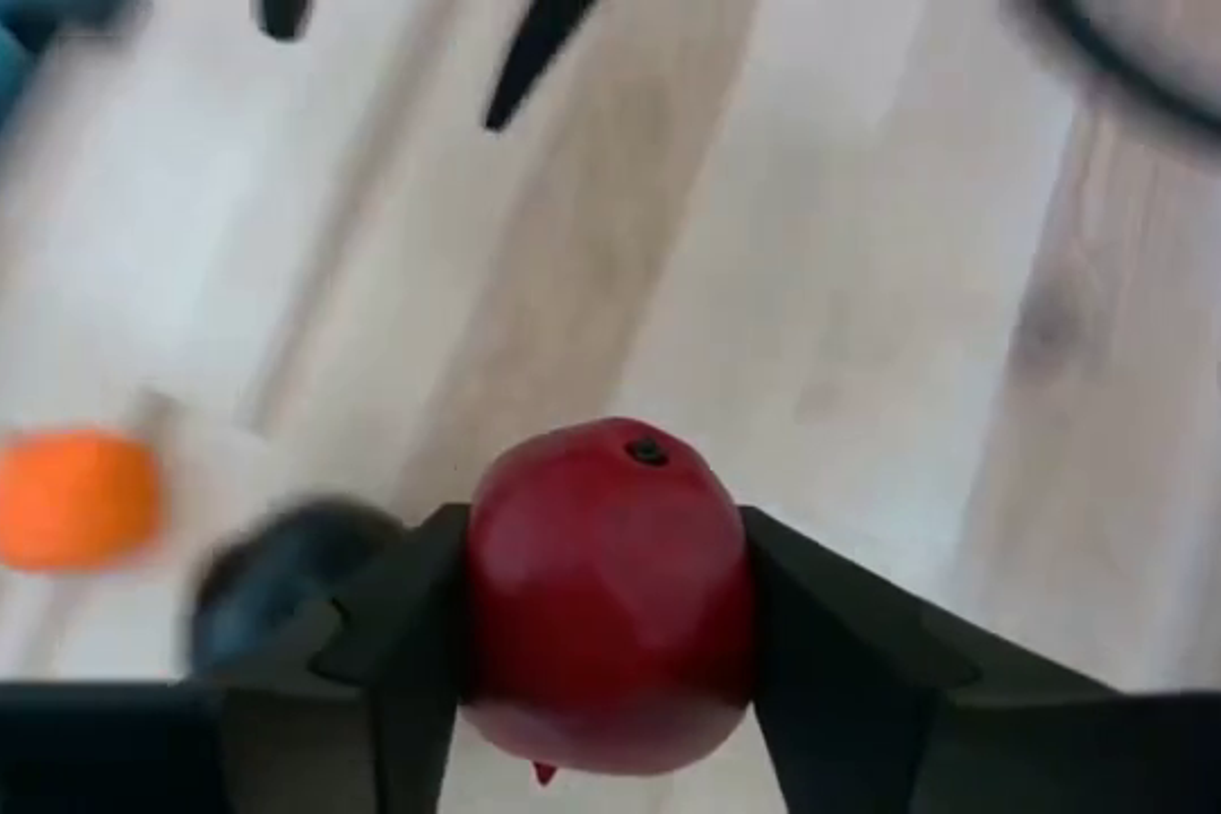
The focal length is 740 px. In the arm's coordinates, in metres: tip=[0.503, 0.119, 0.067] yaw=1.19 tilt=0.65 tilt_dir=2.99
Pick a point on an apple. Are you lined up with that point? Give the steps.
Apple: at (611, 593)
Where the gripper would land if it went straight down: (601, 535)
Error right in the image: about 0.004 m
Error up in the image: about -0.009 m
Image right, in the arm's axes = (cos(yaw), sin(yaw)) = (cos(1.19), sin(1.19)) = (0.372, 0.928)
Image up, in the arm's axes = (-sin(yaw), cos(yaw)) = (-0.928, 0.372)
Move = error right * image right + error up * image up = 0.004 * (0.372, 0.928) + (-0.009) * (-0.928, 0.372) = (0.010, 0.000) m
New position = tip + move = (0.503, 0.119) + (0.010, 0.000) = (0.513, 0.119) m
Length of the move = sqrt(0.010^2 + 0.000^2) = 0.010 m
Lined up (within 0.02 m)? 0.010 < 0.02, so yes
